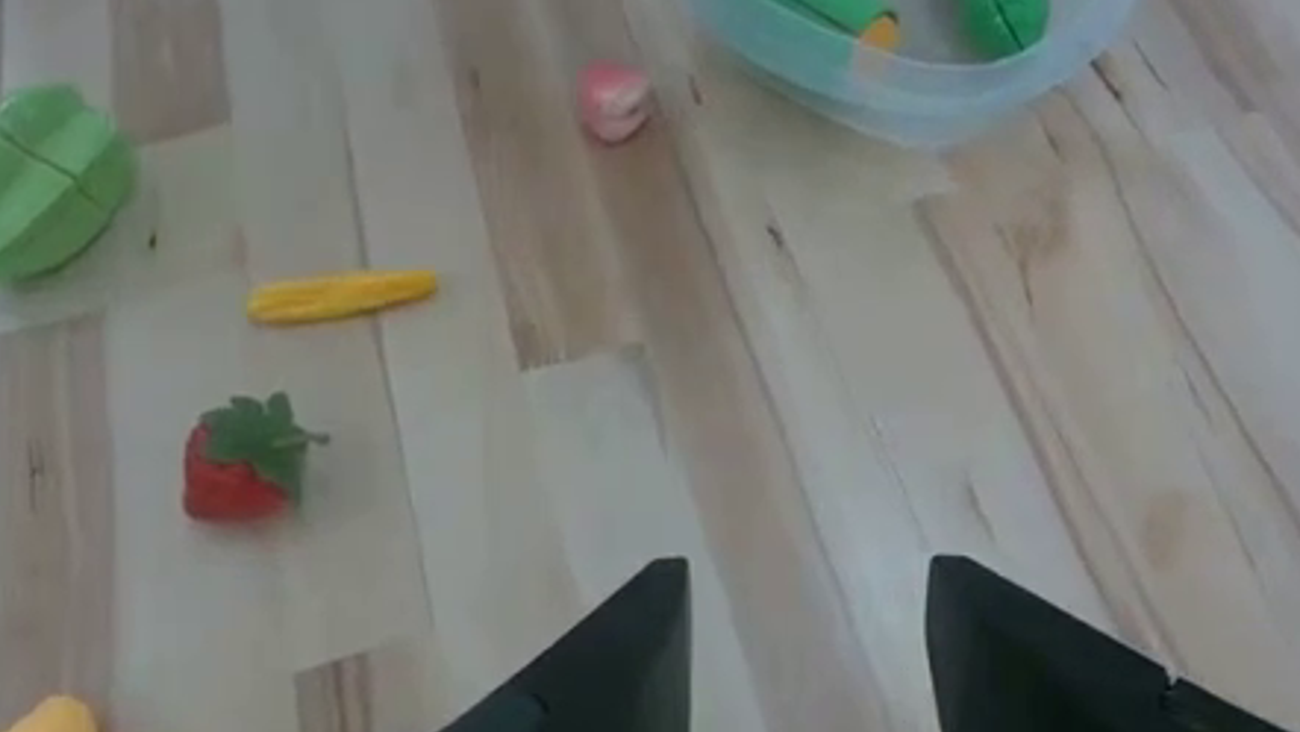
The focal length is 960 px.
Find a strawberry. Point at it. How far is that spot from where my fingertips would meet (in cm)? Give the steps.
Where the fingertips would meet: at (812, 591), depth ≈ 10.9 cm
Strawberry: at (242, 454), depth ≈ 28.8 cm
Forward = object depth - fingertip depth = 28.8 - 10.9 = 17.9 cm
Right of the fingertips ≈ -15.5 cm
Down from the fingertips ≈ -1.1 cm
Total distance = √(forward² + right² + down²) = √(17.9² + (-15.5)² + (-1.1)²) = 23.7 cm
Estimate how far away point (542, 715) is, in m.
0.068
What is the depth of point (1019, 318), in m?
0.340
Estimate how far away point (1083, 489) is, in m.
0.312
